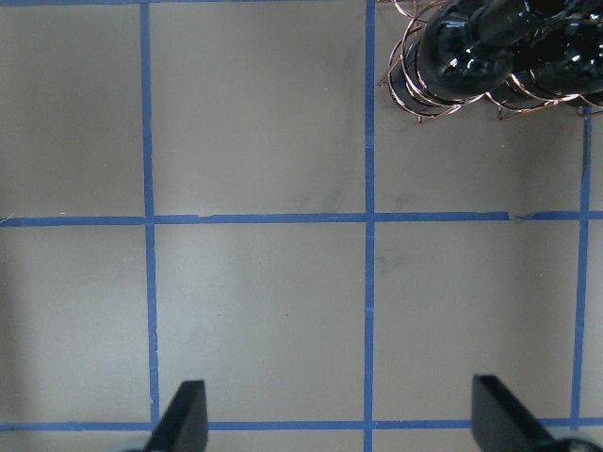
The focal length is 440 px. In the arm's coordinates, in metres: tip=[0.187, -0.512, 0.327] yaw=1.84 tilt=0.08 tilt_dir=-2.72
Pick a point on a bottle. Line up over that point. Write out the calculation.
Bottle: at (471, 48)
Going straight down, the gripper lands at: (319, 272)
Gap right in the image ≈ 0.100 m
Gap up in the image ≈ 0.174 m
Image right, in the arm's axes = (cos(yaw), sin(yaw)) = (cos(1.84), sin(1.84)) = (-0.266, 0.964)
Image up, in the arm's axes = (-sin(yaw), cos(yaw)) = (-0.964, -0.266)
Move = gap right × image right + gap up × image up = 0.100 × (-0.266, 0.964) + 0.174 × (-0.964, -0.266) = (-0.194, 0.050) m
Target = tip + move = (0.187, -0.512) + (-0.194, 0.050) = (-0.007, -0.462) m
Distance to move = √((-0.194)² + 0.050²) = 0.200 m
Lined up to begin with (within 0.02 m)? 0.200 ≥ 0.02, so no
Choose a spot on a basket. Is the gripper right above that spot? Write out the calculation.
Basket: at (415, 94)
Going straight down, the gripper lands at: (319, 272)
Gap right in the image ≈ 0.085 m
Gap up in the image ≈ 0.169 m
Image right, in the arm's axes = (cos(yaw), sin(yaw)) = (cos(1.84), sin(1.84)) = (-0.266, 0.964)
Image up, in the arm's axes = (-sin(yaw), cos(yaw)) = (-0.964, -0.266)
Move = gap right × image right + gap up × image up = 0.085 × (-0.266, 0.964) + 0.169 × (-0.964, -0.266) = (-0.186, 0.037) m
Target = tip + move = (0.187, -0.512) + (-0.186, 0.037) = (0.001, -0.475) m
Distance to move = √((-0.186)² + 0.037²) = 0.190 m
Lined up (within 0.02 m)? 0.190 ≥ 0.02, so no
